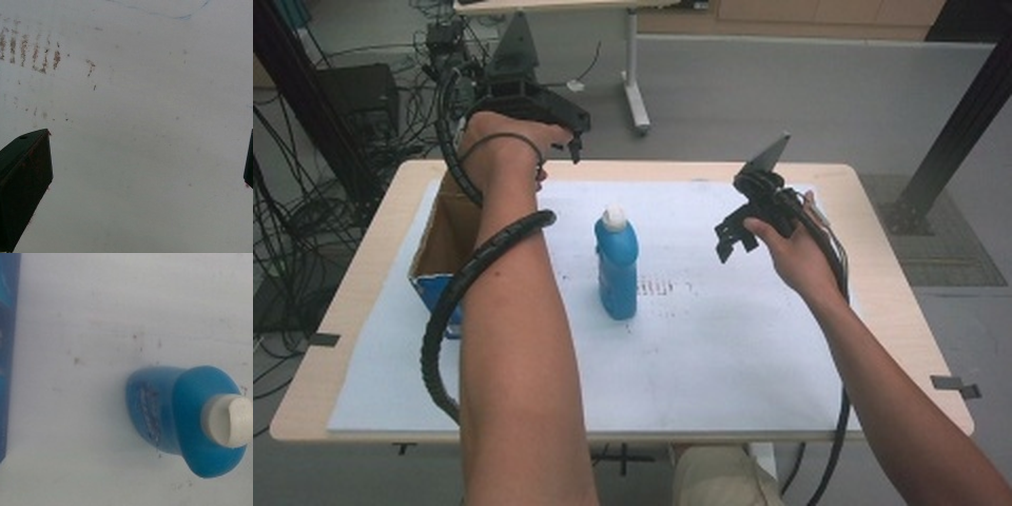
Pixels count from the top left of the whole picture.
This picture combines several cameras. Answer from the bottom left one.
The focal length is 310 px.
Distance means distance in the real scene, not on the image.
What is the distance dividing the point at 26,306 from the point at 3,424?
0.433 feet

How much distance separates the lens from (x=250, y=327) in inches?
15.39

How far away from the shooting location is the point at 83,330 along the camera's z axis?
0.349 meters

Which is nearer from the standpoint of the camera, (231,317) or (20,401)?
(20,401)

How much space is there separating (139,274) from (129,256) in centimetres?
2.4

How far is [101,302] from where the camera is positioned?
352 millimetres

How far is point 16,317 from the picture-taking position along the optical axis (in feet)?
1.086

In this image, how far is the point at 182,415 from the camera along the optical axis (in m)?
0.228

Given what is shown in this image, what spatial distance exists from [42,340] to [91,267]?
0.101 meters

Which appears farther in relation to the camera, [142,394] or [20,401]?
[20,401]

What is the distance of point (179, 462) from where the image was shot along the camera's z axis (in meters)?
0.378

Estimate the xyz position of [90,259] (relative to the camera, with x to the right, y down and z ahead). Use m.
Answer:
(-0.042, -0.138, 0.347)

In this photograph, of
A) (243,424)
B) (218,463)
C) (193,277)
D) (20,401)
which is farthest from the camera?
(193,277)

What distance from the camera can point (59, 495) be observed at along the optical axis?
350 mm

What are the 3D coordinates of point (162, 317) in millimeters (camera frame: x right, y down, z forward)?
(41, -73, 368)

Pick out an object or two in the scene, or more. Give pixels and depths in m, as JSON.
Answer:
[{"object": "bottle", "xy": [182, 415], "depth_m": 0.228}]

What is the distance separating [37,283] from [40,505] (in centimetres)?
25.2

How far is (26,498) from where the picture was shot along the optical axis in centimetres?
34.2
